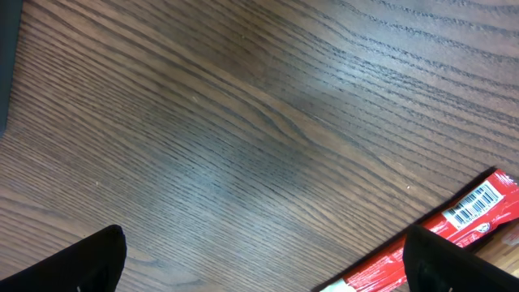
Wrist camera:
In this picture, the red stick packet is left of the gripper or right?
Right.
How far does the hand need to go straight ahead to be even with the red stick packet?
59 mm.
